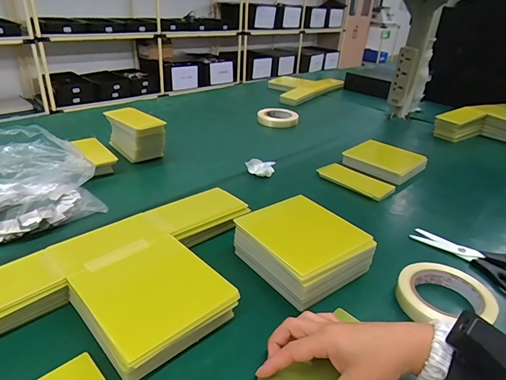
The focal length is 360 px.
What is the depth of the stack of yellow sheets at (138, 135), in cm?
82.2
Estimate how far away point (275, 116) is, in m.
1.11
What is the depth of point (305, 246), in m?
0.49
